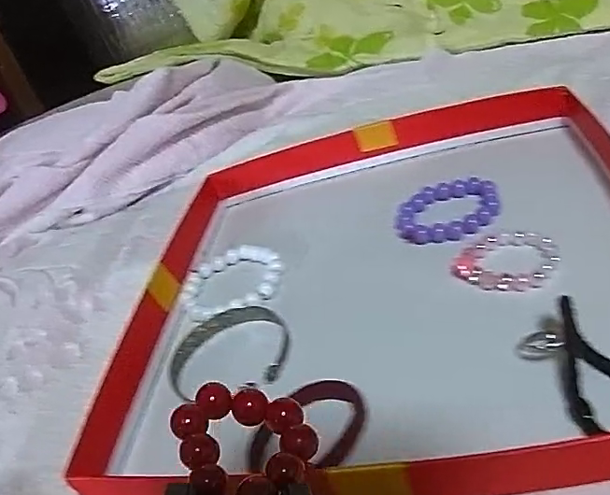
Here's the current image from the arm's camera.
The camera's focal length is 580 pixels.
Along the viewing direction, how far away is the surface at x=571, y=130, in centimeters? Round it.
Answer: Estimated at 35 cm.
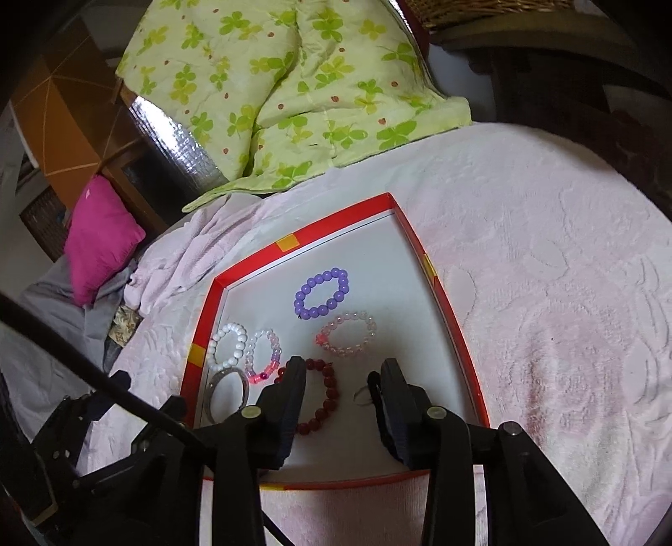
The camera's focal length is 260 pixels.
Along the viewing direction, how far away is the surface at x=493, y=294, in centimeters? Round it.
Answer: Estimated at 18 cm.
